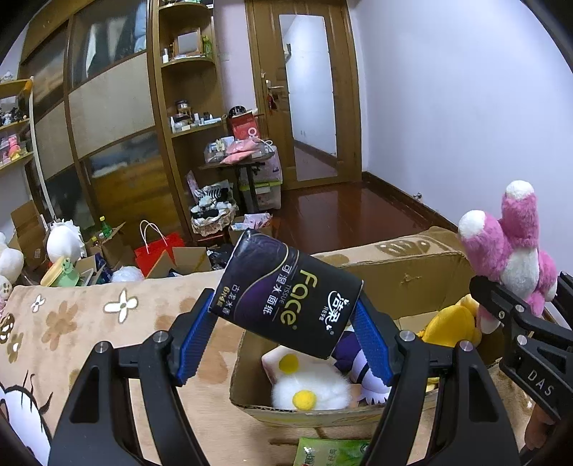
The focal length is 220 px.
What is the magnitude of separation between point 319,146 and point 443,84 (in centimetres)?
125.3

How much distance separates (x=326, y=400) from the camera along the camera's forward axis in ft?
0.405

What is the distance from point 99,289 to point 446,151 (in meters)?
1.665

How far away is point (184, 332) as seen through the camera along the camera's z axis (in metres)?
0.074

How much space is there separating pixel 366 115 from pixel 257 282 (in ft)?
6.989

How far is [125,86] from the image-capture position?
79.3cm

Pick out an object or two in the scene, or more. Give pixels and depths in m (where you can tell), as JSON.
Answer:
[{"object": "open cardboard box", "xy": [304, 416], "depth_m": 0.112}, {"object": "beige blanket", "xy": [72, 323]}, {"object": "black tissue pack", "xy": [287, 294], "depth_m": 0.095}]

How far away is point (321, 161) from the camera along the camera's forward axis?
6.488ft

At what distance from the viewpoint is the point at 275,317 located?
0.094 meters

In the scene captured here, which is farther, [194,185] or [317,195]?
[317,195]

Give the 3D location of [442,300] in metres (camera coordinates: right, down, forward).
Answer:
(0.220, 0.091, 0.237)

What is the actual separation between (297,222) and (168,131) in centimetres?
100.8

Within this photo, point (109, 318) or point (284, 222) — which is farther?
point (284, 222)

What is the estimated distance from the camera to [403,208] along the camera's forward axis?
4.985ft

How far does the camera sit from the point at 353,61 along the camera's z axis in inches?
57.08

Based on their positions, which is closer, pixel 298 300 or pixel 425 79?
pixel 298 300

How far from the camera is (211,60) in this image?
1.001 m

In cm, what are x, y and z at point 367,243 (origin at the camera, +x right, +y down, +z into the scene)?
(50.5, 5.3, 125.1)
